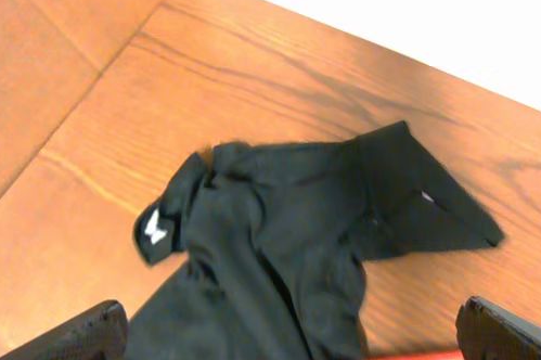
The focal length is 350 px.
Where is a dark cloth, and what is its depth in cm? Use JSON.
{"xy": [298, 209], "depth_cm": 38.7}
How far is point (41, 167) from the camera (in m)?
0.44
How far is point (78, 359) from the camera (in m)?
0.07
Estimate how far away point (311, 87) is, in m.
0.46
